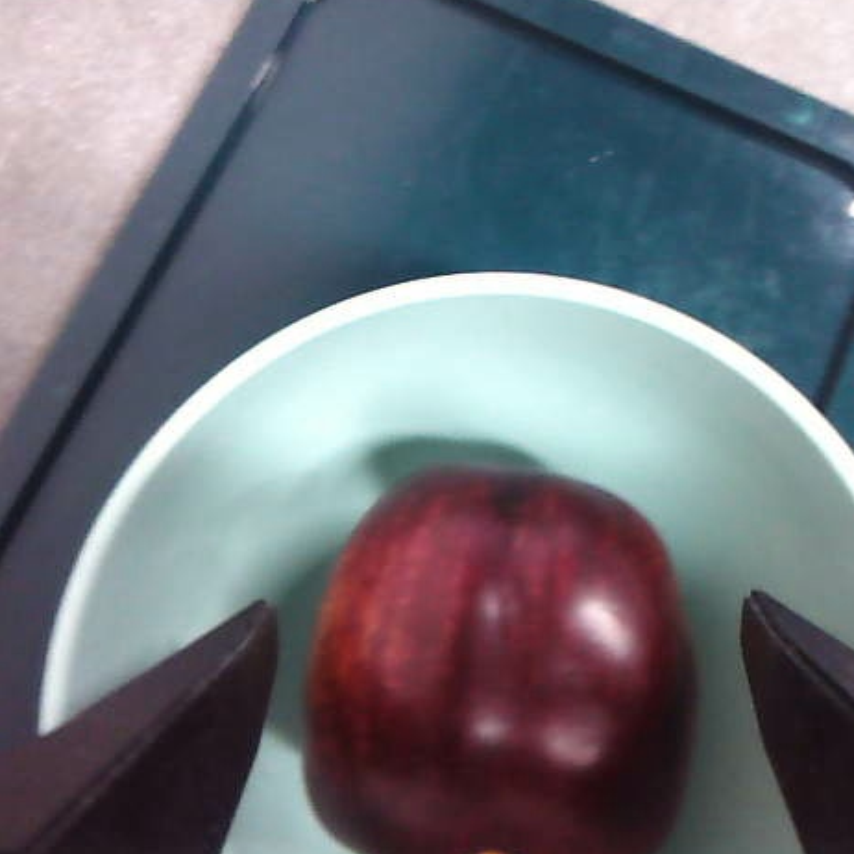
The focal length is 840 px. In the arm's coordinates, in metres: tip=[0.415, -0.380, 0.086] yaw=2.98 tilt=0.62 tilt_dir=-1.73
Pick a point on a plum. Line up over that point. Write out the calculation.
Plum: pixel (501, 668)
Going straight down, the gripper lands at: (520, 620)
Gap right in the image ≈ -0.003 m
Gap up in the image ≈ -0.008 m
Image right, in the arm's axes = (cos(yaw), sin(yaw)) = (cos(2.98), sin(2.98)) = (-0.987, 0.161)
Image up, in the arm's axes = (-sin(yaw), cos(yaw)) = (-0.161, -0.987)
Move = gap right * image right + gap up * image up = -0.003 * (-0.987, 0.161) + (-0.008) * (-0.161, -0.987) = (0.004, 0.007) m
Target = tip + move = (0.415, -0.380) + (0.004, 0.007) = (0.419, -0.373) m
Length of the move = sqrt(0.004^2 + 0.007^2) = 0.008 m
Lined up already (within 0.02 m)? 0.008 < 0.02, so yes
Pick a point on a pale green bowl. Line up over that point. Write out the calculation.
Pale green bowl: pixel (738, 435)
Going straight down, the gripper lands at: (520, 620)
Gap right in the image ≈ 0.038 m
Gap up in the image ≈ 0.030 m
Image right, in the arm's axes = (cos(yaw), sin(yaw)) = (cos(2.98), sin(2.98)) = (-0.987, 0.161)
Image up, in the arm's axes = (-sin(yaw), cos(yaw)) = (-0.161, -0.987)
Move = gap right * image right + gap up * image up = 0.038 * (-0.987, 0.161) + 0.030 * (-0.161, -0.987) = (-0.042, -0.023) m
Target = tip + move = (0.415, -0.380) + (-0.042, -0.023) = (0.373, -0.403) m
Length of the move = sqrt((-0.042)^2 + (-0.023)^2) = 0.048 m
Lined up already (within 0.02 m)? 0.048 >= 0.02, so no
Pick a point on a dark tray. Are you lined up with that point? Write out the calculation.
Dark tray: pixel (516, 158)
Going straight down, the gripper lands at: (520, 620)
Gap right in the image ≈ 0.000 m
Gap up in the image ≈ 0.105 m
Image right, in the arm's axes = (cos(yaw), sin(yaw)) = (cos(2.98), sin(2.98)) = (-0.987, 0.161)
Image up, in the arm's axes = (-sin(yaw), cos(yaw)) = (-0.161, -0.987)
Move = gap right * image right + gap up * image up = 0.000 * (-0.987, 0.161) + 0.105 * (-0.161, -0.987) = (-0.017, -0.104) m
Target = tip + move = (0.415, -0.380) + (-0.017, -0.104) = (0.398, -0.484) m
Length of the move = sqrt((-0.017)^2 + (-0.104)^2) = 0.105 m
Lined up (within 0.02 m)? 0.105 >= 0.02, so no
